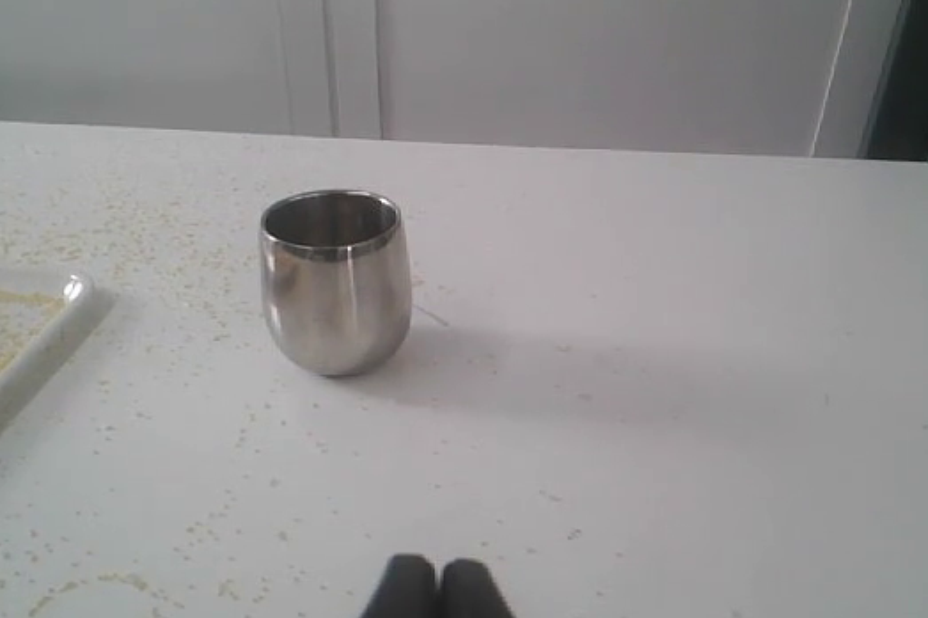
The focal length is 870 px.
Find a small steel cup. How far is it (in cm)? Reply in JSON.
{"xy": [336, 283], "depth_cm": 41.7}
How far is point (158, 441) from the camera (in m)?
0.42
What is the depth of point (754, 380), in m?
0.46
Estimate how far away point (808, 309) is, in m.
0.52
